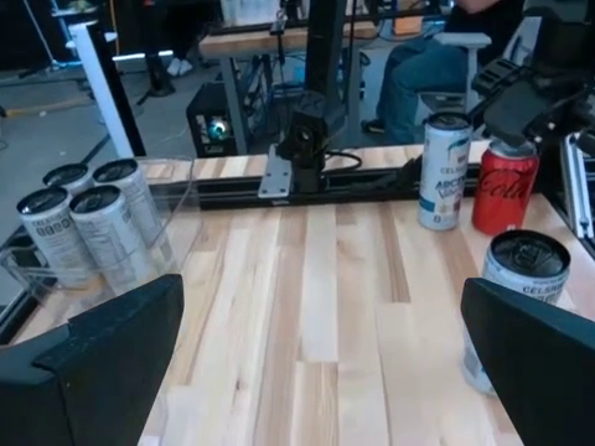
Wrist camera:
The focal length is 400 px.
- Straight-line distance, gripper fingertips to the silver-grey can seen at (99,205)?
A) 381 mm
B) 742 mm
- A
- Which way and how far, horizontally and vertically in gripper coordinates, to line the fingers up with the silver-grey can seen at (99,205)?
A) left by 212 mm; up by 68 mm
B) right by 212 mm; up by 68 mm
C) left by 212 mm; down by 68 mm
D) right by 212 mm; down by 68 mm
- C
